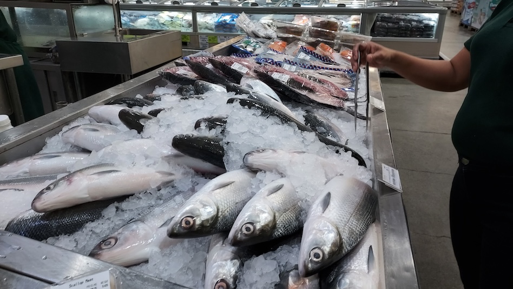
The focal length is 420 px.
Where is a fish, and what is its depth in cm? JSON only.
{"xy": [99, 185], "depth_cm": 100.4}
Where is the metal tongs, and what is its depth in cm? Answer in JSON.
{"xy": [356, 94], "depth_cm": 142.1}
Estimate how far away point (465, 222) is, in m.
1.390
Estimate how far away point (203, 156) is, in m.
1.106
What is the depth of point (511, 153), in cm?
114.4
